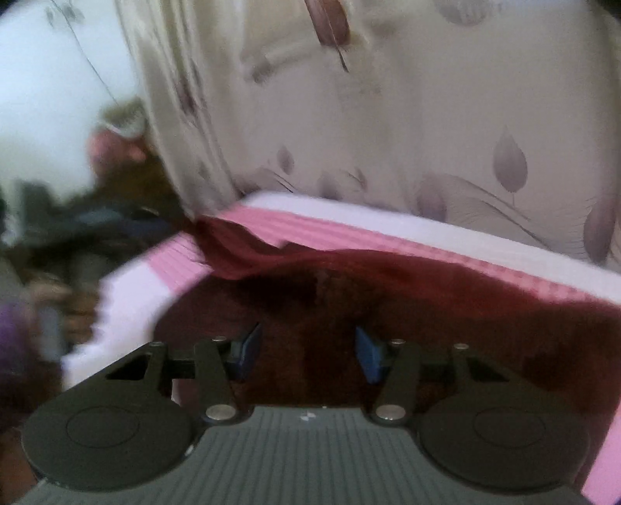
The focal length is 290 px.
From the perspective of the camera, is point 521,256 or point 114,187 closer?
point 521,256

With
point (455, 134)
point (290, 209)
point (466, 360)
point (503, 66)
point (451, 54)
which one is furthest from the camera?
point (290, 209)

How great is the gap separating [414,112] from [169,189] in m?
0.993

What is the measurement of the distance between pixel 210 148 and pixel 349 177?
1.403 ft

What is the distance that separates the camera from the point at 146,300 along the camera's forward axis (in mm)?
498

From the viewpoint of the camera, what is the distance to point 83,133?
1063 millimetres

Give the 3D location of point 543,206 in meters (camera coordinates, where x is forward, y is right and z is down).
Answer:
(0.296, 0.327, -0.073)

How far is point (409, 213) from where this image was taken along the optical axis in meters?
0.487

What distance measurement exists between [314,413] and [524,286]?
0.334 metres

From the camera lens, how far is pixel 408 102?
368 mm

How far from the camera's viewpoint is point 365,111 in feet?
1.405

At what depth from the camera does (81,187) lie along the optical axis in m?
1.102

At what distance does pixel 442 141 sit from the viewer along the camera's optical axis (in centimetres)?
36.9

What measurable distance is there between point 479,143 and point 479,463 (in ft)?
1.340

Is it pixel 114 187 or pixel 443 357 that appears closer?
pixel 443 357

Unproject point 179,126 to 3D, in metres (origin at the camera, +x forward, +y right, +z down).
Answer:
(0.973, -0.500, -0.521)

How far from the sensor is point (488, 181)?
348 millimetres
